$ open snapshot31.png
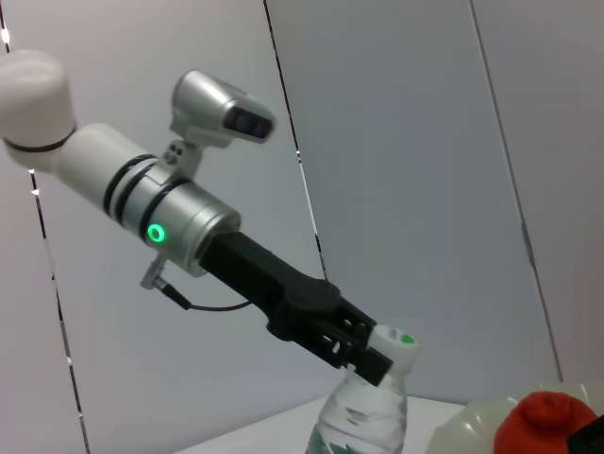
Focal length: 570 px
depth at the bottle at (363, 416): 37 cm
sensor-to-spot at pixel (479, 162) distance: 65 cm
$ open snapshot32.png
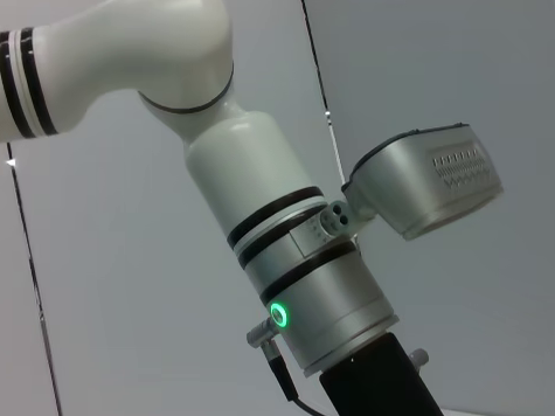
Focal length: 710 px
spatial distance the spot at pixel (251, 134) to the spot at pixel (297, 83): 58 cm
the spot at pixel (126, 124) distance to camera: 87 cm
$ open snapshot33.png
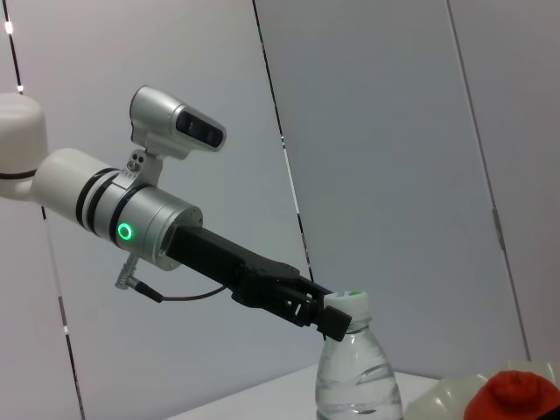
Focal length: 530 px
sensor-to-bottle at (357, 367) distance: 36 cm
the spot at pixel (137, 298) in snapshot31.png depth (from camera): 82 cm
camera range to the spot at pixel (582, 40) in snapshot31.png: 53 cm
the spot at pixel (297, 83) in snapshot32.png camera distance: 97 cm
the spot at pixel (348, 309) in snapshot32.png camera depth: 37 cm
